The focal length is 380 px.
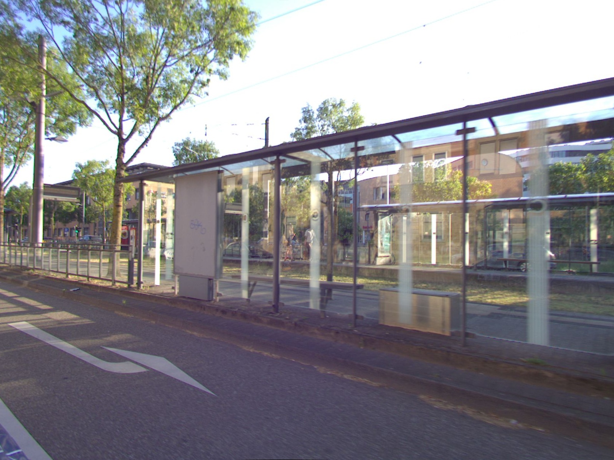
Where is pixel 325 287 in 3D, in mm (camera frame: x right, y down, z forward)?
(551, 1661, 11467)

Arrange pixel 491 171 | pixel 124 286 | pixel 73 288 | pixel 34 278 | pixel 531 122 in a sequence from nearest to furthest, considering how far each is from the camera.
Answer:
pixel 531 122, pixel 124 286, pixel 73 288, pixel 34 278, pixel 491 171

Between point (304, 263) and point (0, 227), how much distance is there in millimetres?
14481

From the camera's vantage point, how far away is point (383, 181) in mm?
71601

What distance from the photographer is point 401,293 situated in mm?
10279

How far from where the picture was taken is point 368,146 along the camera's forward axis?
4861 mm

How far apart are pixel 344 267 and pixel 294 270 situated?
8.39 feet

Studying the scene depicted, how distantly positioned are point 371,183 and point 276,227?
70.1m

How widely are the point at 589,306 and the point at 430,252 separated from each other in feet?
27.0

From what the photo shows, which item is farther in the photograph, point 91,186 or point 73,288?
point 91,186

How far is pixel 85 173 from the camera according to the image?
3274 centimetres

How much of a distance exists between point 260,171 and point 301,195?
2664 cm

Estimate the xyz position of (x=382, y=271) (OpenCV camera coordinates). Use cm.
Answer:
(287, 155, 1479)

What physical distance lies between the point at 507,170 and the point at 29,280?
72.1 meters

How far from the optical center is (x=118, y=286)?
8651 mm

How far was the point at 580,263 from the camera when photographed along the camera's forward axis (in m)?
13.1

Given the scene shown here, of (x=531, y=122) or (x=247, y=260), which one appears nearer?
(x=531, y=122)

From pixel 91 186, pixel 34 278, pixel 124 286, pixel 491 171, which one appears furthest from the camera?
pixel 491 171

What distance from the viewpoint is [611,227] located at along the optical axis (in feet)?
96.7

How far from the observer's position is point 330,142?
5131 millimetres

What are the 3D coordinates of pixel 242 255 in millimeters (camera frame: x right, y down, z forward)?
(-1044, 390, 6130)

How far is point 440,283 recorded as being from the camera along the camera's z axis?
13321mm
